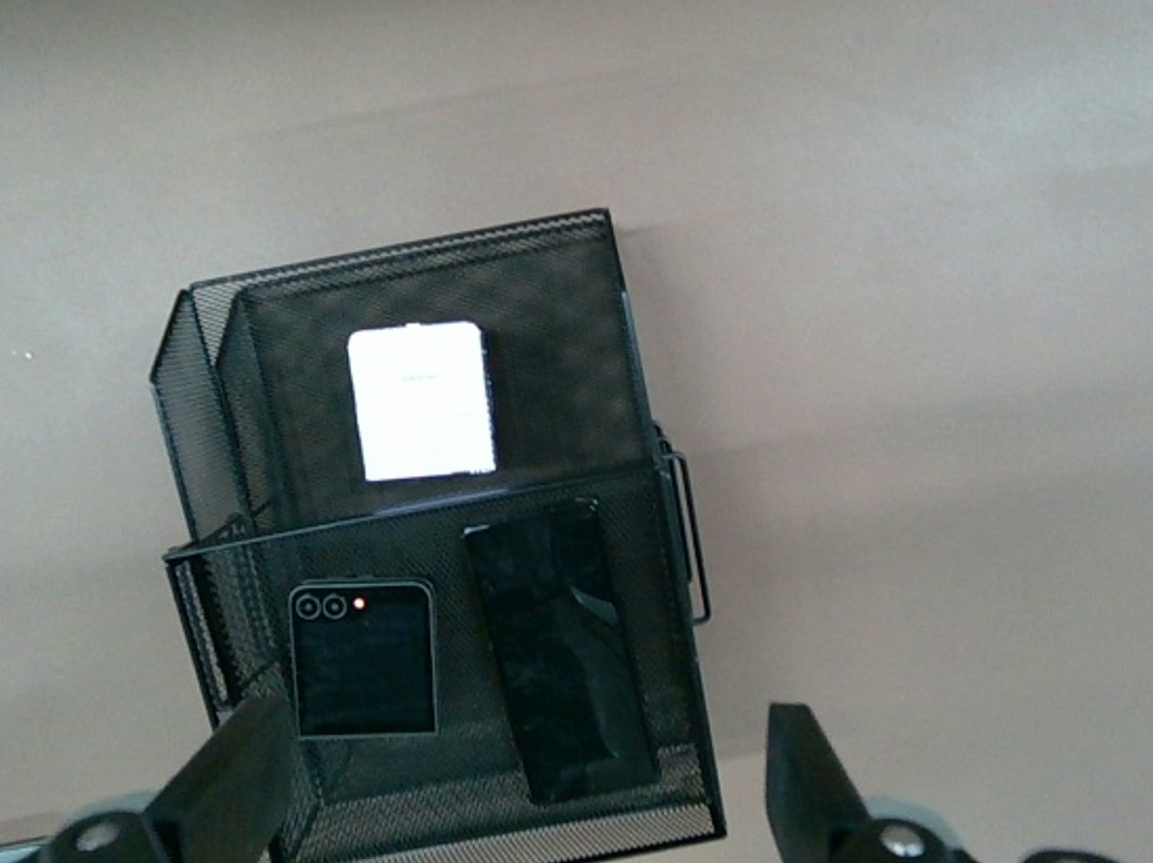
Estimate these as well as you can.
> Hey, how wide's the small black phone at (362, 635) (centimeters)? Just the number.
7
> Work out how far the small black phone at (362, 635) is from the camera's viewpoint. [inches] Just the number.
16
